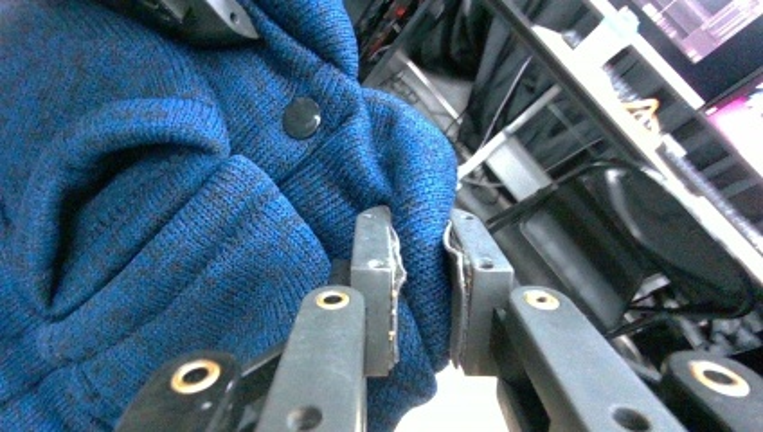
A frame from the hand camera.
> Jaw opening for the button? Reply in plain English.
Approximately 1.1 cm.
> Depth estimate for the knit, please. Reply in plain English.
The knit sits about 11.0 cm away.
